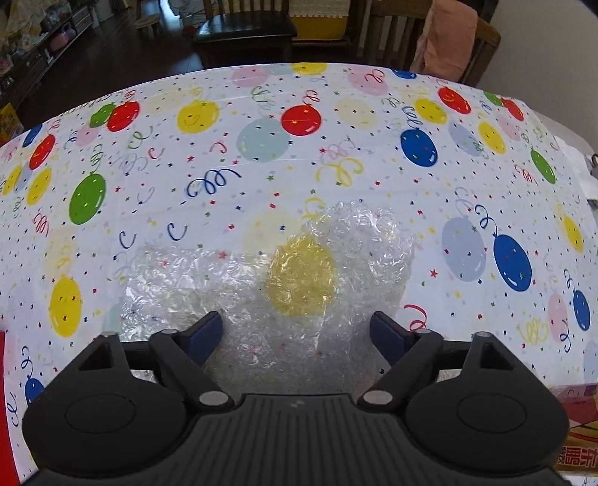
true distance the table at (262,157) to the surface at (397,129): 12.5 cm
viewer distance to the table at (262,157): 20.6 cm
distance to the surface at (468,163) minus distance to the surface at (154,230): 3.7 cm
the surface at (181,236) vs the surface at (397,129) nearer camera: the surface at (181,236)
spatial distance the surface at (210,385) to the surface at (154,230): 14.8 cm
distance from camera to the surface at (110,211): 18.4 cm
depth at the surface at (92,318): 15.2 cm
